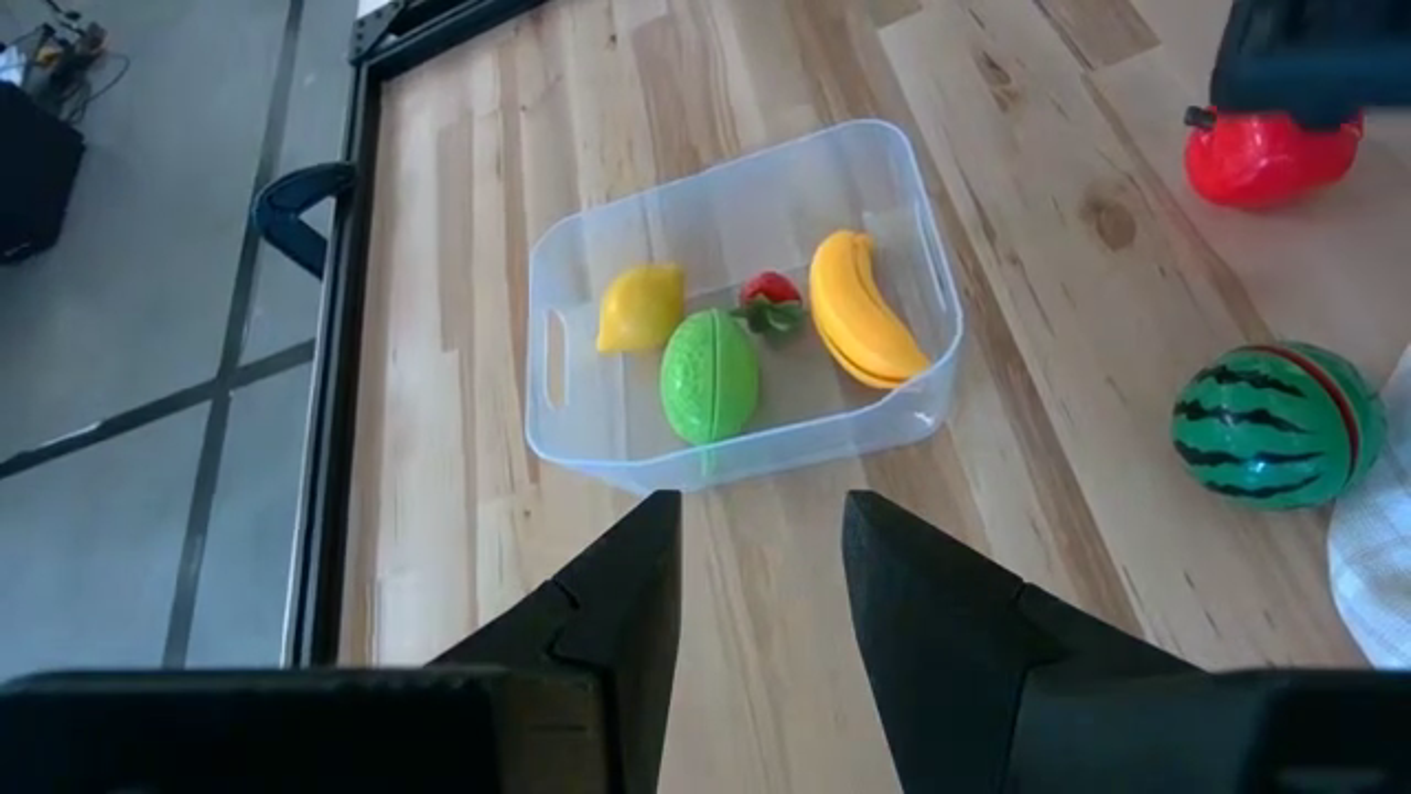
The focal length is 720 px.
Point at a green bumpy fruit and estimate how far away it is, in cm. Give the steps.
Pixel: (708, 360)
Opposite edges: (696, 313), (721, 438)
Size in the image = √((721 − 696)² + (438 − 313)²) = 127 px
Actual size ≈ 6.4 cm
Distance = focal length × actual size / size in the image = 720 × 6.4 / 127 = 36.3 cm
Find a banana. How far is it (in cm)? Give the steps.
Pixel: (874, 349)
Opposite edges: (818, 332), (882, 301)
Size in the image = √((882 − 818)² + (332 − 301)²) = 71 px
Actual size ≈ 3.3 cm
Distance = focal length × actual size / size in the image = 720 × 3.3 / 71 = 33.5 cm
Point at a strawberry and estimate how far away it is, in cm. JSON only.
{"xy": [772, 301], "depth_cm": 38.5}
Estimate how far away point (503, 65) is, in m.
0.576
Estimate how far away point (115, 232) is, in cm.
232.0
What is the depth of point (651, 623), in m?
0.075
